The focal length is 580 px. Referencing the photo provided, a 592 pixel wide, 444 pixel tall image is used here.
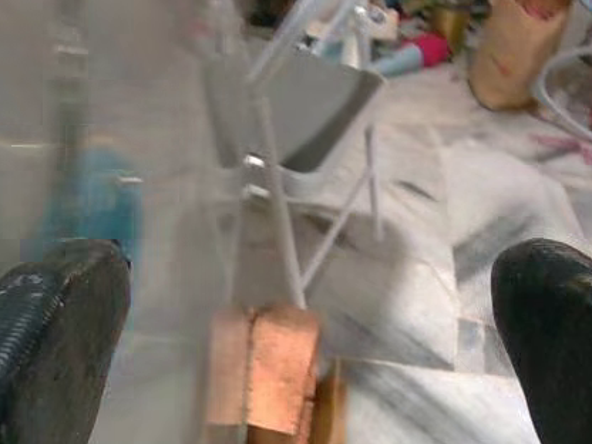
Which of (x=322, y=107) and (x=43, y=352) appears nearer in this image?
(x=43, y=352)

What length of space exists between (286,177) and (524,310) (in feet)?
2.296

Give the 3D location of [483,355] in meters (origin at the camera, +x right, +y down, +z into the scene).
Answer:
(0.337, 0.241, 1.051)

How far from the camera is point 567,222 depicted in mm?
1361

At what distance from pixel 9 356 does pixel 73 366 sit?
0.015 metres

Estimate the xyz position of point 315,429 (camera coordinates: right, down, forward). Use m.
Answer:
(0.028, 0.312, 0.863)

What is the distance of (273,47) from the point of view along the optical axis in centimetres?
64.2

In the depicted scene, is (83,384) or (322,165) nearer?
(83,384)

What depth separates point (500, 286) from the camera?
0.337 feet

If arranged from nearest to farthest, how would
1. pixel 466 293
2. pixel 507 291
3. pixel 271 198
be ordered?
pixel 507 291 < pixel 271 198 < pixel 466 293

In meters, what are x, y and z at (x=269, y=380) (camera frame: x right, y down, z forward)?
(-0.036, 0.212, 0.765)

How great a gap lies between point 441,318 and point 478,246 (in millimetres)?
242

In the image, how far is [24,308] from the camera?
67 millimetres

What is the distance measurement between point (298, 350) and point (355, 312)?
324 mm

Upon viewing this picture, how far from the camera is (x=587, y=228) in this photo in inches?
53.17

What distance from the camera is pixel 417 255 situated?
1247 millimetres

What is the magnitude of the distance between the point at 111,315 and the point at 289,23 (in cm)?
57.2

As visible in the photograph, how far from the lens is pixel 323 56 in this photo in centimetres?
106.5

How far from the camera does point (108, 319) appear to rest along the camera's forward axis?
0.298 feet

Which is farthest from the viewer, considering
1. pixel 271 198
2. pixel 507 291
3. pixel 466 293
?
pixel 466 293

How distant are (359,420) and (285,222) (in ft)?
1.200

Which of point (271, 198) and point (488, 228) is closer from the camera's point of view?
point (271, 198)

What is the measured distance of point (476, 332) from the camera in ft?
3.581
